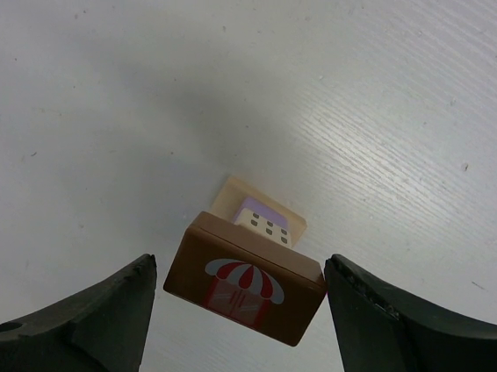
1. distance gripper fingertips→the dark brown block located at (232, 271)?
It's 0.6in.
